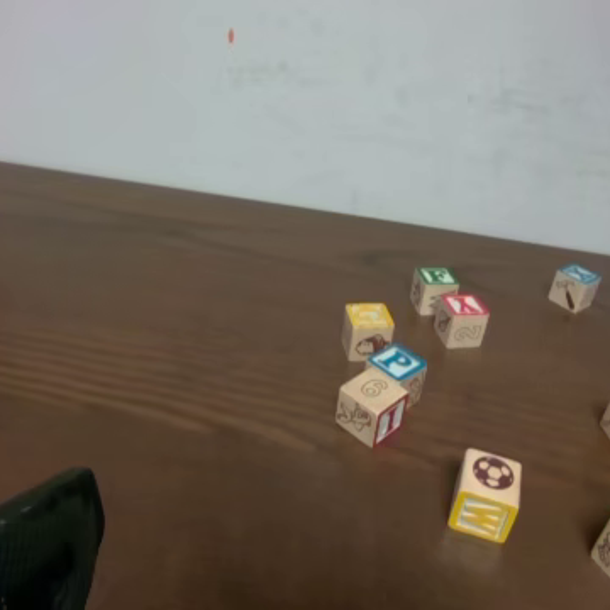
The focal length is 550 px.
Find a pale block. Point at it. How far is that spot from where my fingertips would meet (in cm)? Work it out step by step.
Where the fingertips would meet: at (358, 500), depth ≈ 9.5 cm
Pale block: at (485, 509), depth ≈ 27.1 cm
Ahead = object depth − fingertip depth = 27.1 − 9.5 = 17.6 cm
Right of the fingertips ≈ 6.1 cm
Down from the fingertips ≈ 6.7 cm
Straight-line distance = √(ahead² + right² + down²) = √(17.6² + 6.1² + 6.7²) = 19.8 cm
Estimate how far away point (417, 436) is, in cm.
34.0
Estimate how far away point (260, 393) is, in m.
0.356
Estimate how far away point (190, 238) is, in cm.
52.8
